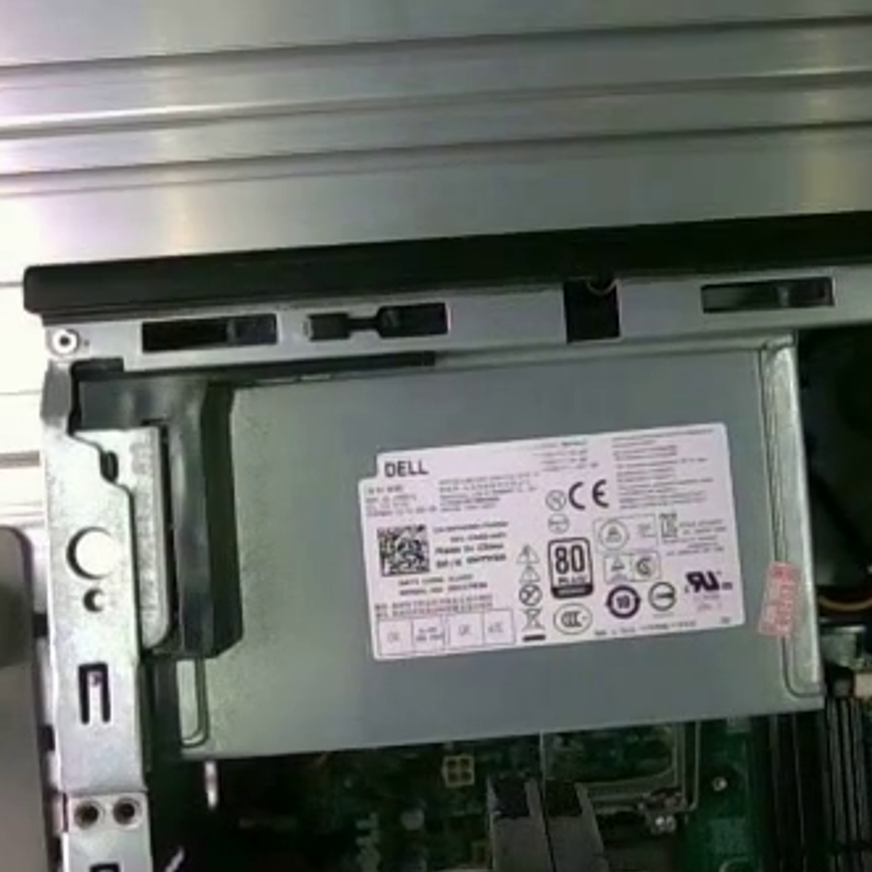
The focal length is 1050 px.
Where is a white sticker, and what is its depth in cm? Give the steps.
Pixel: (488, 546)
Edge pixels: (365, 558), (735, 524)
Span in the image = sqrt((735 - 365)**2 + (558 - 524)**2) = 372 px
Physical span ~ 7.7 cm
Distance = focal length * physical span / span in the image = 1050 * 7.7 / 372 = 21.7 cm
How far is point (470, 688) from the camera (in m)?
0.215
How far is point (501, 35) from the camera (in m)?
0.381
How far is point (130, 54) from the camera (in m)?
0.377
